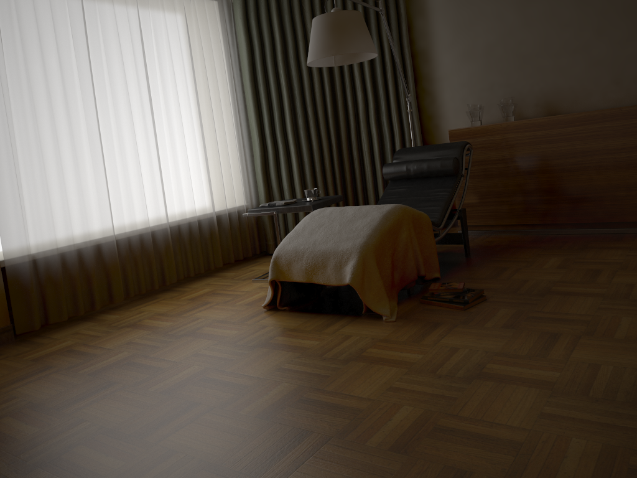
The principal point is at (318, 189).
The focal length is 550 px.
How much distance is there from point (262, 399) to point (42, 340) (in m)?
1.78

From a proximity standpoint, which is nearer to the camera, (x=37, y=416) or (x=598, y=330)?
(x=37, y=416)

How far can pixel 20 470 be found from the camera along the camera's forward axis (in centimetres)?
173

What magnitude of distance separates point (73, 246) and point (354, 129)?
254 centimetres

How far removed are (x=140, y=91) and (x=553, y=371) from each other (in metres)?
3.16

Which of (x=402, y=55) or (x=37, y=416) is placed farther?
(x=402, y=55)

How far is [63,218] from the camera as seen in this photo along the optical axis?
340 cm

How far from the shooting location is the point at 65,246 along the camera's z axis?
3.41 metres

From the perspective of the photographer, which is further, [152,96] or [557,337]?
[152,96]

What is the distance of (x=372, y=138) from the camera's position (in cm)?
497

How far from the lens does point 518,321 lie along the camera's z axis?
247 centimetres

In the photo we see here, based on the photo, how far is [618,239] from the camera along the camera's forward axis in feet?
12.4

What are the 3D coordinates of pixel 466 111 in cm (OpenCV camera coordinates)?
(123, -65, 457)

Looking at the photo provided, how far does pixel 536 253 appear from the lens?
369 cm

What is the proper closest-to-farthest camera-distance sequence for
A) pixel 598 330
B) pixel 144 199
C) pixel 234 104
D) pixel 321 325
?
pixel 598 330 → pixel 321 325 → pixel 144 199 → pixel 234 104

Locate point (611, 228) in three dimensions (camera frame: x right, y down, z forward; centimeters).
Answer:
(213, 28, 399)

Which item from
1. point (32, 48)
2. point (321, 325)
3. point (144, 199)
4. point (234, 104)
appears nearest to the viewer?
point (321, 325)

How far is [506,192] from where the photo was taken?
4364 millimetres

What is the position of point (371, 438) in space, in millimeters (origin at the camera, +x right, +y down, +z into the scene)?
(160, 749, 1653)

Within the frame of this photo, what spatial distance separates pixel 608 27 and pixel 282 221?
9.88 ft

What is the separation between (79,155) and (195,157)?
95 cm

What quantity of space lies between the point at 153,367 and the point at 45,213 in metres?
1.38

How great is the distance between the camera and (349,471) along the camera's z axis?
1.50 meters
